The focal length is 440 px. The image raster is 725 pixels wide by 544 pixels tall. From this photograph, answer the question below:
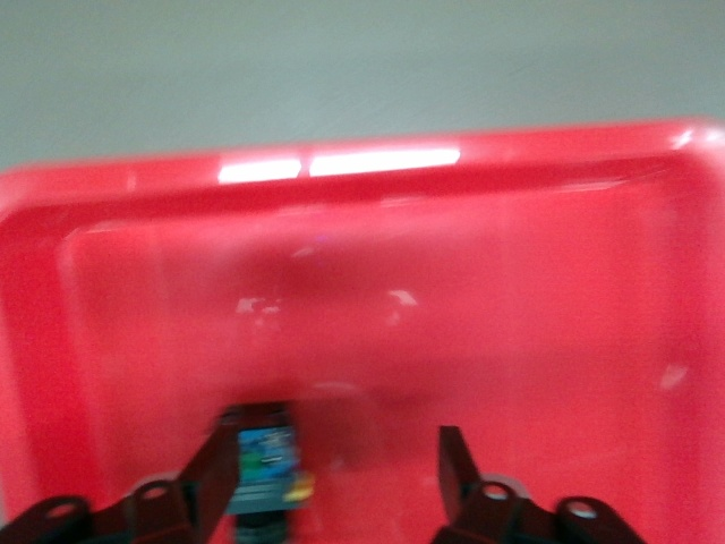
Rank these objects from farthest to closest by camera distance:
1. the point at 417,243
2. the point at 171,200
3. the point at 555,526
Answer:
1. the point at 417,243
2. the point at 171,200
3. the point at 555,526

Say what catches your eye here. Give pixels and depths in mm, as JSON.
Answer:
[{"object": "red tray", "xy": [510, 283], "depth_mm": 217}]

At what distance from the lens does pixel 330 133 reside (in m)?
0.201

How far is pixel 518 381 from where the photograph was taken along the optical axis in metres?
0.223

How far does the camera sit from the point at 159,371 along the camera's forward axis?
20.6 centimetres

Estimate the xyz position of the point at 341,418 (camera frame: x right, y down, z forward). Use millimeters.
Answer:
(-12, 70, 218)

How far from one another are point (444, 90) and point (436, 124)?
1.6 cm

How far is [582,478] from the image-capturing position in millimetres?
234

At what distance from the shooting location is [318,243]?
0.206 m

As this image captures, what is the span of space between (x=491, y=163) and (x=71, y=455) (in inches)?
8.96

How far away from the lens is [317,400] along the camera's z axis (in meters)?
0.215

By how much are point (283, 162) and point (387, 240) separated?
6.2 cm

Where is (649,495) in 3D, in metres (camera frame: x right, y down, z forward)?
(0.155, 0.119, 0.237)

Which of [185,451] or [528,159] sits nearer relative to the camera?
[528,159]

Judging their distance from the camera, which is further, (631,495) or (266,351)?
(631,495)

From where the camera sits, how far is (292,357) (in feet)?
0.694

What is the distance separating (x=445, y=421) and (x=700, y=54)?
219mm

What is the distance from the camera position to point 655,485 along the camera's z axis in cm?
23.6
